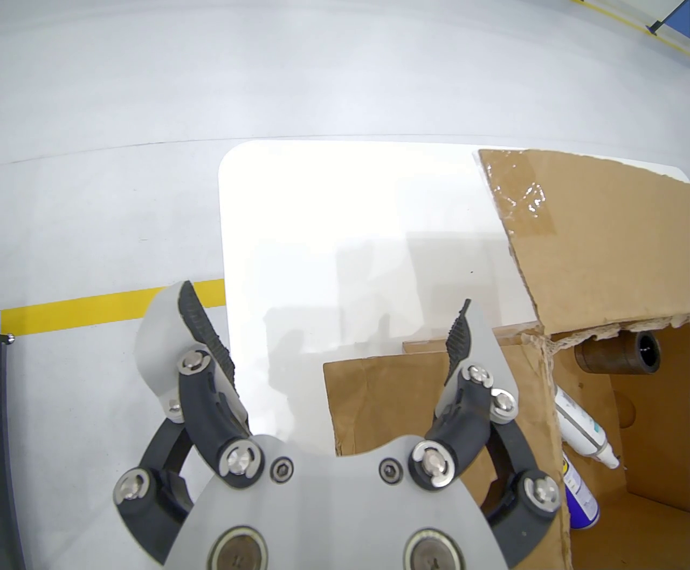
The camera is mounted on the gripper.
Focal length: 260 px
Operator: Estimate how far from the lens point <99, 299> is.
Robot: 0.819m
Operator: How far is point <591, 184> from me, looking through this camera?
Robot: 0.160m
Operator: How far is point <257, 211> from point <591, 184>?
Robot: 0.283m
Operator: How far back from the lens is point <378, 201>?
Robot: 0.313m
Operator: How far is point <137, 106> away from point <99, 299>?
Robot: 0.797m
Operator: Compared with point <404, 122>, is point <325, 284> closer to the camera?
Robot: yes
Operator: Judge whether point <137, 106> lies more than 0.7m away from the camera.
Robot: yes
